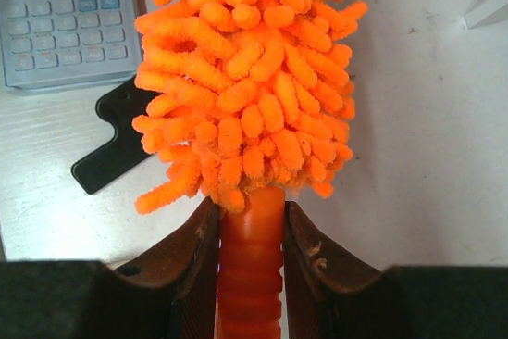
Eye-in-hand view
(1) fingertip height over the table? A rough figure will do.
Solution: The drop is 8 centimetres.
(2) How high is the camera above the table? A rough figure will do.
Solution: It's 23 centimetres up.
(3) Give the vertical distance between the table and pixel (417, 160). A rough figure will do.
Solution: It's 0 centimetres up.
